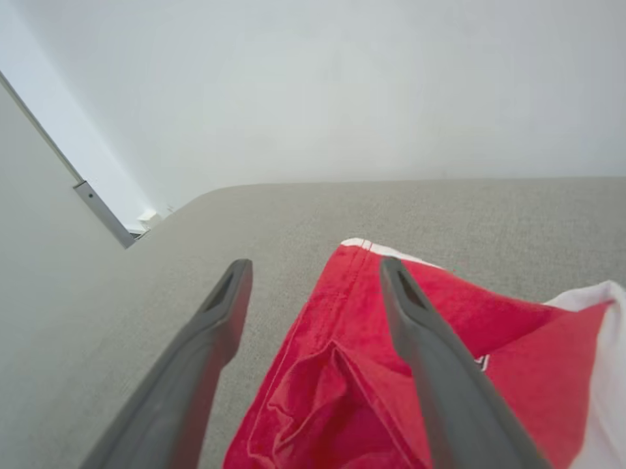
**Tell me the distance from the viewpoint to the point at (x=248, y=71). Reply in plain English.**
61.5 cm.

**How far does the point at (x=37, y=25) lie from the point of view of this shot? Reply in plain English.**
Roughly 83.5 cm from the viewpoint.

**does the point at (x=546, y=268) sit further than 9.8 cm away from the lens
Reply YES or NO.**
YES

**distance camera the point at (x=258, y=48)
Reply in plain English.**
57.8 cm from the camera.

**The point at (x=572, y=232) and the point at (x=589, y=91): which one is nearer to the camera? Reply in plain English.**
I'd say the point at (x=572, y=232).

